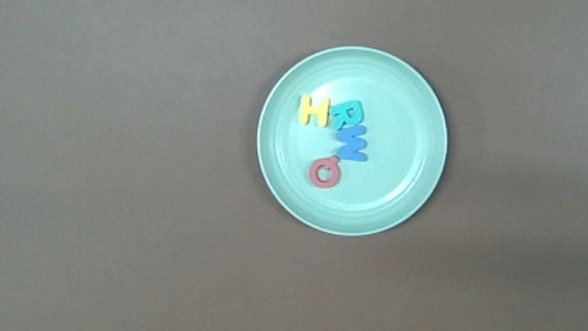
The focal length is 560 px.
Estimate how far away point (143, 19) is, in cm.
61.0
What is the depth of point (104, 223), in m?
0.639
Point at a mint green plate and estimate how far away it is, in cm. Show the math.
Position in the image: (373, 189)
Endpoints: (352, 46), (352, 235)
Apparent span = 235 - 46 = 189 px
Actual span ~ 20.0 cm
Distance = focal length * actual span / apparent span = 560 * 20.0 / 189 = 59.3 cm
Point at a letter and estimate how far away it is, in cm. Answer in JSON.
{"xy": [324, 166], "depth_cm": 61.1}
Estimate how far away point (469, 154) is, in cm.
60.7
